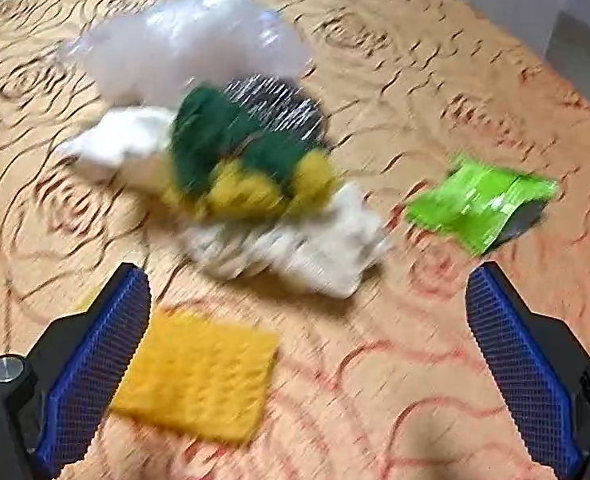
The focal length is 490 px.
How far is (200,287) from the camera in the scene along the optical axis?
20.8 cm

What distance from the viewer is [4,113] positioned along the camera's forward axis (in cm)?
28.5

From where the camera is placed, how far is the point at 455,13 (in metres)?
0.428

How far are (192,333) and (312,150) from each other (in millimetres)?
78

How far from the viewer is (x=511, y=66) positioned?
1.176 feet

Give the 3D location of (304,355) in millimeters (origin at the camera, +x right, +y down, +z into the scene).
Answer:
(4, 45, 189)

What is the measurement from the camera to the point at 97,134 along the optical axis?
183 mm

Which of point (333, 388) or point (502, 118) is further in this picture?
point (502, 118)

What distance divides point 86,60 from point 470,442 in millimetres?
254

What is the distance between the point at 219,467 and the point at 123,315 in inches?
3.27

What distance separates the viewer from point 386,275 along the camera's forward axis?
8.51 inches

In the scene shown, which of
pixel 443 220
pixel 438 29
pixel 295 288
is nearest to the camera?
pixel 295 288

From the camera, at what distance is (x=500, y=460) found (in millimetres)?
158

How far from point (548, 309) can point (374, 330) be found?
0.083m

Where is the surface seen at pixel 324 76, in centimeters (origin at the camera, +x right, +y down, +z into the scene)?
(2.1, -11.4, 33.1)

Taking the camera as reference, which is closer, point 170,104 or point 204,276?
point 204,276

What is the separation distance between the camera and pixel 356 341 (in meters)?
0.194

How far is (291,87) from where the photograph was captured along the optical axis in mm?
221

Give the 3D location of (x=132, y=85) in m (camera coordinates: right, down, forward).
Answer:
(-0.087, -0.080, 0.242)

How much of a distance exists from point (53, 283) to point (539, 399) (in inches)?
7.70

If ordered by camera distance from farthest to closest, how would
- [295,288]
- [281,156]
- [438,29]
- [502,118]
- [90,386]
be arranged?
[438,29]
[502,118]
[295,288]
[281,156]
[90,386]

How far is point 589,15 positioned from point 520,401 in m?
2.549

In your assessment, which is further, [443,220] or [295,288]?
[443,220]
